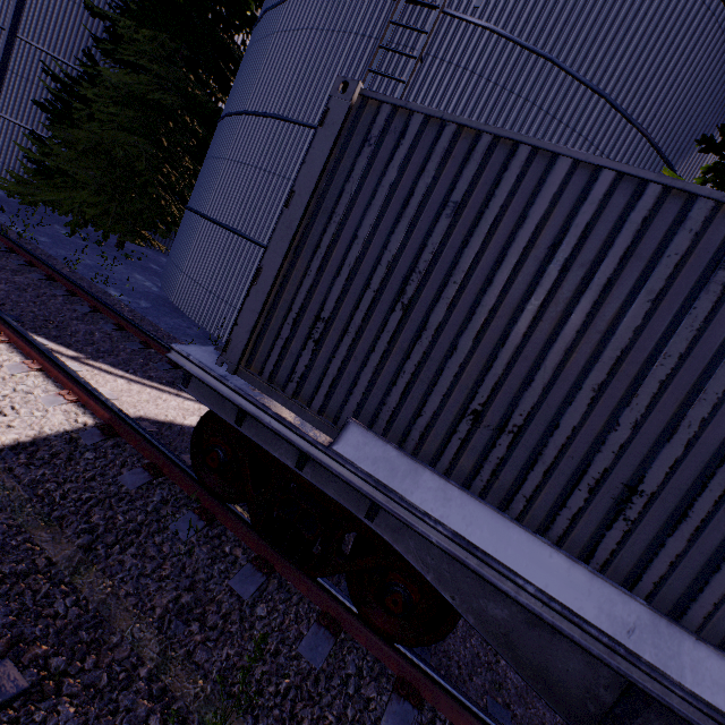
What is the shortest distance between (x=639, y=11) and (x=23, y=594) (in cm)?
1320

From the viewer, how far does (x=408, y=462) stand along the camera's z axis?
2.73 metres

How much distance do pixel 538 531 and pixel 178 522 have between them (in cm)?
309

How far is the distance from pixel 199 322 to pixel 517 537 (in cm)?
994

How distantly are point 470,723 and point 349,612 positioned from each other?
1.18 meters

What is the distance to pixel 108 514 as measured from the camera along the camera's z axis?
10.5ft

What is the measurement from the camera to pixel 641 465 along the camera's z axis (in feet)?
7.52

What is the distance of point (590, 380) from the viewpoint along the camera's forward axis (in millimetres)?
2371

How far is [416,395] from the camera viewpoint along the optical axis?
2803 millimetres

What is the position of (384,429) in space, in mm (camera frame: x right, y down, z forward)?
(175, 533, 2865)

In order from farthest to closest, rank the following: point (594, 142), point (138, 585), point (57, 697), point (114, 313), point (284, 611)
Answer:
point (594, 142) > point (114, 313) > point (284, 611) > point (138, 585) > point (57, 697)

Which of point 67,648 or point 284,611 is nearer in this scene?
point 67,648

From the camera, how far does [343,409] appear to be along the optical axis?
2.98m

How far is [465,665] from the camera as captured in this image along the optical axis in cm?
339

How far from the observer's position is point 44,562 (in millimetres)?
2658

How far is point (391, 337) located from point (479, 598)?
6.47 ft

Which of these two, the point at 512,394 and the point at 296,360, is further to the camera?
the point at 296,360

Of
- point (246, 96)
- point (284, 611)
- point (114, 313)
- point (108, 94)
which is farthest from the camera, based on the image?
point (108, 94)

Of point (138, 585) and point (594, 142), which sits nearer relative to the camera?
point (138, 585)

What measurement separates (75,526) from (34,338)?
3.14m

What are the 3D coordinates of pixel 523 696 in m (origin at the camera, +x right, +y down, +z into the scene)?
(1.51, 3.12, 3.38)

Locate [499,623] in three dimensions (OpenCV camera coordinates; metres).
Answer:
(0.94, 1.80, 2.50)

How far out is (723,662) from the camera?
6.88 feet
